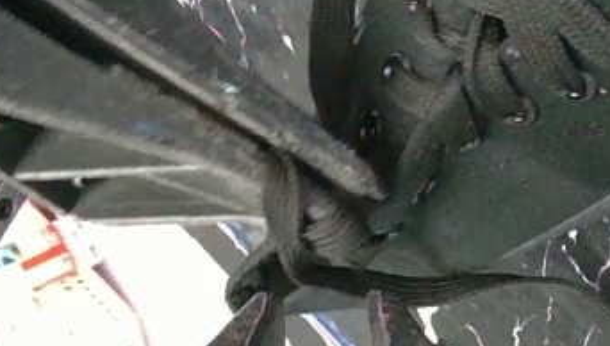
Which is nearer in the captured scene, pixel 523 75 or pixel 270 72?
pixel 523 75

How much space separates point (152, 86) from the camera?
153 millimetres

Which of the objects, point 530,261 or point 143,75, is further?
point 530,261

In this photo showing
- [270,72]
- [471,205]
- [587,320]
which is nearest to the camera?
[471,205]

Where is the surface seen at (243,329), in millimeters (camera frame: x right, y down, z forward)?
(-9, 24, 119)

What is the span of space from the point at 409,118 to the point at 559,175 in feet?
0.113

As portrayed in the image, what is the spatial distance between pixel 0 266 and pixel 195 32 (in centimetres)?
79.2

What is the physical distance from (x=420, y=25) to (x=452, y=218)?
0.162 feet

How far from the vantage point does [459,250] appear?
0.194 metres

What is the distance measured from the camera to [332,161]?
15.9 cm

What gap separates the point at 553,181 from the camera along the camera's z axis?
16.3cm

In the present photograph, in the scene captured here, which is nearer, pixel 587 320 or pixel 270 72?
pixel 587 320

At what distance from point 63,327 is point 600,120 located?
85.4cm

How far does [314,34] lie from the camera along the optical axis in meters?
0.191

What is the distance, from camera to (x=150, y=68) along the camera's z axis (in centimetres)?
15.3

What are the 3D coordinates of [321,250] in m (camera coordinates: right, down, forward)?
(0.004, 0.017, 0.170)

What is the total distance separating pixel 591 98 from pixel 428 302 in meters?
0.074

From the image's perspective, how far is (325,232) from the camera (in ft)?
0.544

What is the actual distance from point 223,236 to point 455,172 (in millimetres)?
334

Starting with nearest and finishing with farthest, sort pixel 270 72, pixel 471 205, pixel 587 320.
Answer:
pixel 471 205 < pixel 587 320 < pixel 270 72

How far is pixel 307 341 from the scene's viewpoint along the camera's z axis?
444 mm

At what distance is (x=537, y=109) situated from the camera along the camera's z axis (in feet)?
0.505

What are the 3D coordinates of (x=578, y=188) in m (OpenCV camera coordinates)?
(0.058, 0.003, 0.161)
